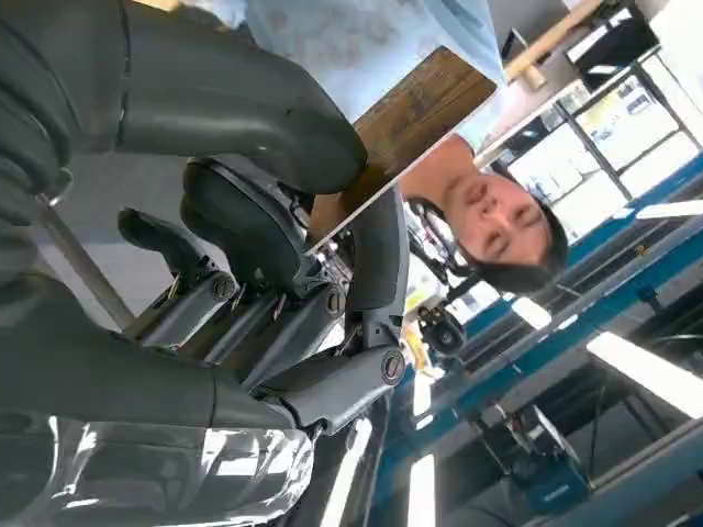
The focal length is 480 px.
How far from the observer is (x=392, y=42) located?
771 mm

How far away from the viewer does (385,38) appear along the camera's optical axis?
30.28 inches

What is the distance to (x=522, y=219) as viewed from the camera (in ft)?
2.589

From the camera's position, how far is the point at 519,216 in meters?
0.790

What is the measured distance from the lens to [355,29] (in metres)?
0.766

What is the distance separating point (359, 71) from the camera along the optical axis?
784 millimetres

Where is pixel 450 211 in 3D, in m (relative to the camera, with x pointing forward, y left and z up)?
(0.839, -0.176, 0.092)

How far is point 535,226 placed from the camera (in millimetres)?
786

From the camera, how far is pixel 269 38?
2.579 ft

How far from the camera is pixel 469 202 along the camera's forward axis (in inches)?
31.98

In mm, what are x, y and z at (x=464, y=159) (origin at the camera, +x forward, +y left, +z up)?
(828, -197, 181)

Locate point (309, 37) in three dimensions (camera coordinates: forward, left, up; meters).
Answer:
(0.775, 0.068, 0.367)
